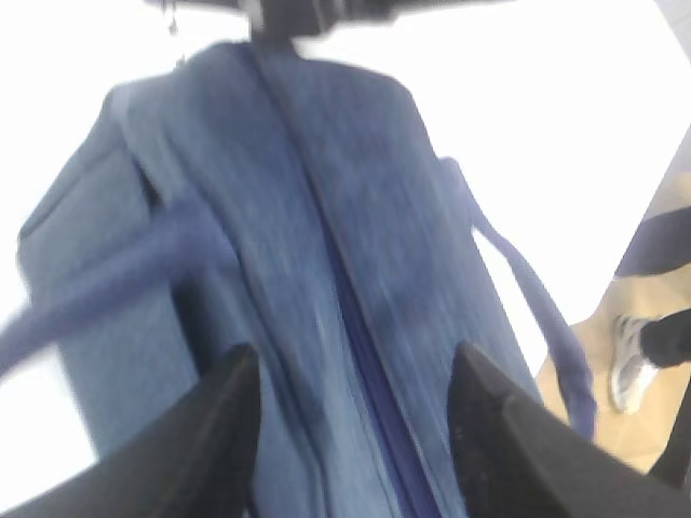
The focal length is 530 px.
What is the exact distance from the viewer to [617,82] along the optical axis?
1.615ft

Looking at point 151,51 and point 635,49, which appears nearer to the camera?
point 151,51

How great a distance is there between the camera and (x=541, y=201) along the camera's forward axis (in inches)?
16.56

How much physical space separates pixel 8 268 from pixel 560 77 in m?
0.414

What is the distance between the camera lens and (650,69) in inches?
20.81

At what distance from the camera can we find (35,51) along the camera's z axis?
237 mm

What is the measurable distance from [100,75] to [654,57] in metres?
0.519

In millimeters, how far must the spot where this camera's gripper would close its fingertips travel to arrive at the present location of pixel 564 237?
360

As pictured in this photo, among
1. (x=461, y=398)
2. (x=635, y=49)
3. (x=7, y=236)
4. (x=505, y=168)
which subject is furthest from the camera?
(x=635, y=49)

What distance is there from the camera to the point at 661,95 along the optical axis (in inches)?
21.12

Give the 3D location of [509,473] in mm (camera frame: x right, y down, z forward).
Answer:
(21, 31, 71)

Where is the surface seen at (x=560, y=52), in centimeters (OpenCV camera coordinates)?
(17.9, -15.7, 44.5)

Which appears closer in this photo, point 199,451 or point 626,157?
point 199,451

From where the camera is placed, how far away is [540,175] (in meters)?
0.422

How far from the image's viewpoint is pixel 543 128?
42.8 cm

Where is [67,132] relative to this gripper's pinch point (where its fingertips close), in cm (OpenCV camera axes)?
(-12.8, -8.5, 12.2)

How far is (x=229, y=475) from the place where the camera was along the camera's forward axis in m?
0.070

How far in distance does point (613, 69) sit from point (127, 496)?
21.20 inches

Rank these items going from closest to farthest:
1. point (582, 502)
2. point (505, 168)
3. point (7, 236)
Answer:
point (582, 502) → point (7, 236) → point (505, 168)

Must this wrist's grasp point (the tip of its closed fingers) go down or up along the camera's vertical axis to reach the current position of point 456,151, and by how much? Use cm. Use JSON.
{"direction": "up", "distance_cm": 9.8}

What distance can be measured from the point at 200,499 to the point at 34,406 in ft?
0.677

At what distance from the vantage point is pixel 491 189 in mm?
390

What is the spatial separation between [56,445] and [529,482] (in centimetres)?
22.9

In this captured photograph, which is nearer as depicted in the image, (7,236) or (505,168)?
(7,236)

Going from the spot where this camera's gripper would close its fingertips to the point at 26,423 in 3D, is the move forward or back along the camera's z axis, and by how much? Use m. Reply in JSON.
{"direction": "forward", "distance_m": 0.108}

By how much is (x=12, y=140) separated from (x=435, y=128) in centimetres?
24.6

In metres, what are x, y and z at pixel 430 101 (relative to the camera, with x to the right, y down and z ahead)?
(0.057, -0.095, 0.362)
